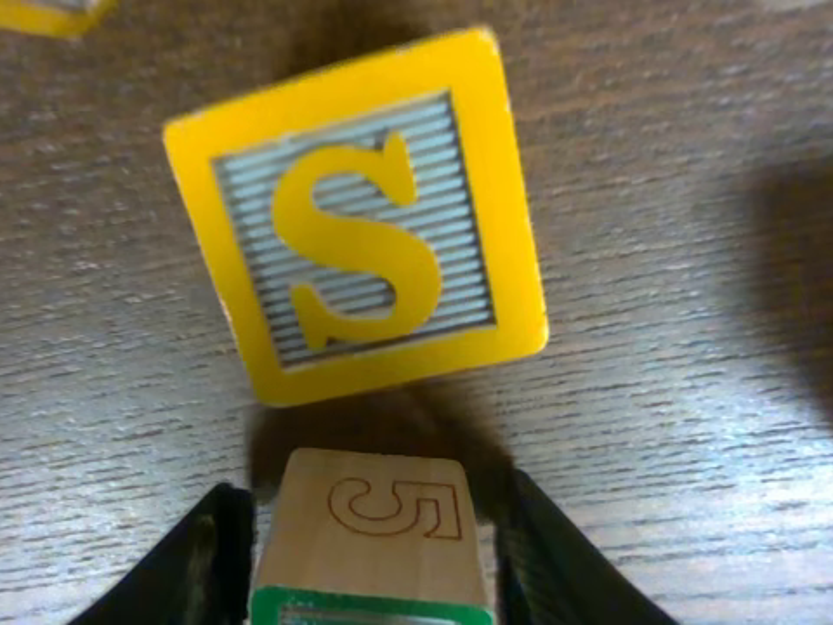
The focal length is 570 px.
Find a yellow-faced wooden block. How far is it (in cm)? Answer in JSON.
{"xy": [347, 171], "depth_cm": 5.3}
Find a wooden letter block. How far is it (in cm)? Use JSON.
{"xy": [372, 549], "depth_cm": 7.6}
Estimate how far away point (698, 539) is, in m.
0.099
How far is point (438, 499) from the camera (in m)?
0.085
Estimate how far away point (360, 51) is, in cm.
7.6
